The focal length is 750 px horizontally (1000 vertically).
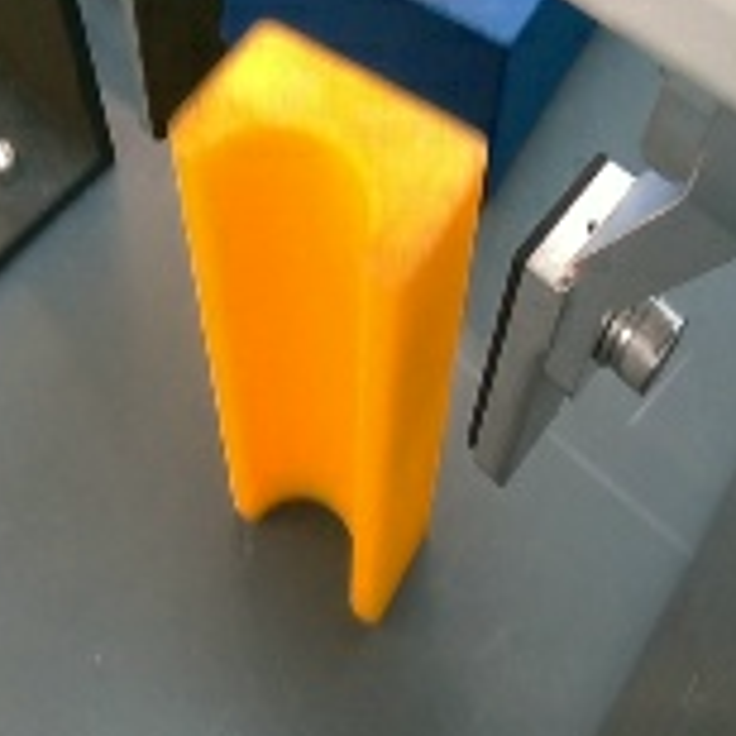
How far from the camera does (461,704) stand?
0.602 feet

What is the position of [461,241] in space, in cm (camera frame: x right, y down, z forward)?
(1.5, -1.6, 12.7)

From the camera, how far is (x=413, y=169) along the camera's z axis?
12.2 cm

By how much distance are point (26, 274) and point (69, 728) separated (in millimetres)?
118

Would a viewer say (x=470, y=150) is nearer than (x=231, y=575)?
Yes

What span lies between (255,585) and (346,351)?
0.07 meters

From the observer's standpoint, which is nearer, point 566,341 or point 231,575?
point 566,341

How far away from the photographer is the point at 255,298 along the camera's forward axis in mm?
149

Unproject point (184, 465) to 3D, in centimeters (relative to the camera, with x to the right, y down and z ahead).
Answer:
(-5.3, 2.1, 21.0)

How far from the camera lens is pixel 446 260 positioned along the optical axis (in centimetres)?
12.4

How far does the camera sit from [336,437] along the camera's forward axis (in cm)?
17.7

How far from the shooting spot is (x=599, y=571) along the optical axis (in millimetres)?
201

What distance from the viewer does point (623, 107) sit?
0.925ft

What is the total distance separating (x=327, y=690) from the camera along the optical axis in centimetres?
18.4

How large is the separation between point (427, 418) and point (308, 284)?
3.2cm

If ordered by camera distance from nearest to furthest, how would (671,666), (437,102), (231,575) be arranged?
1. (671,666)
2. (231,575)
3. (437,102)

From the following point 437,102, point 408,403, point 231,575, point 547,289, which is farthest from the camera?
point 437,102

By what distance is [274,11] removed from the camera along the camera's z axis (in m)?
0.26

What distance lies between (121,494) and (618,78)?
213 millimetres

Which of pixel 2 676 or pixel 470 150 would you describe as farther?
pixel 2 676

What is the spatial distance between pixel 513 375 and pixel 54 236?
183mm

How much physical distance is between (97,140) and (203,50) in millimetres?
126

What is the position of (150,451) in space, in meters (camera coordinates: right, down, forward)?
(-0.063, 0.018, 0.212)
